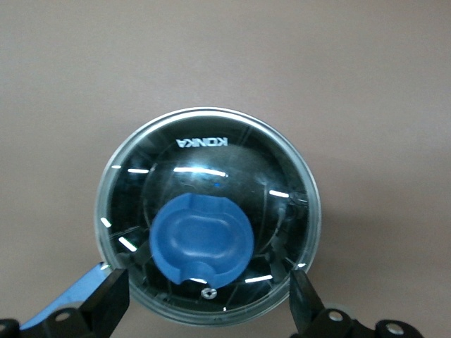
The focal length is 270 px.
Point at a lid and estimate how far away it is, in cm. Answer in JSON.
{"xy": [208, 213], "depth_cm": 16.8}
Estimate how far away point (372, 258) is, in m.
0.296
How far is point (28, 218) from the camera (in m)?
0.297
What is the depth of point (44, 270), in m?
0.301
